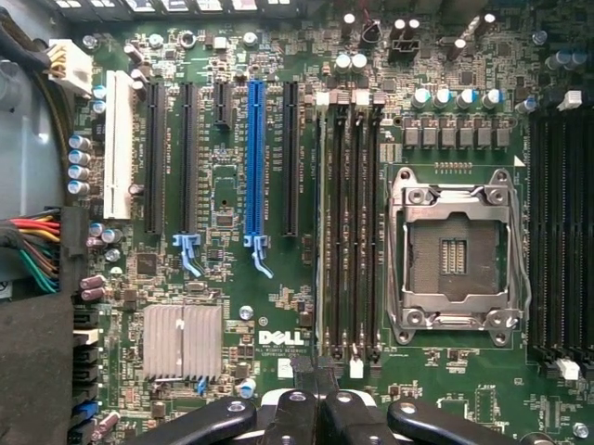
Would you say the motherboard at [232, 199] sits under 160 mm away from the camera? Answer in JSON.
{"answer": false}
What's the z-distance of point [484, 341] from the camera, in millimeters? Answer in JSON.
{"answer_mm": 213}
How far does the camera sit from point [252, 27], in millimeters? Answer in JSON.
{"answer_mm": 221}
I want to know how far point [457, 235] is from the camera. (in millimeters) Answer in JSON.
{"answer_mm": 211}
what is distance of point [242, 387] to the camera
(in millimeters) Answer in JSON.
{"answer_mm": 212}
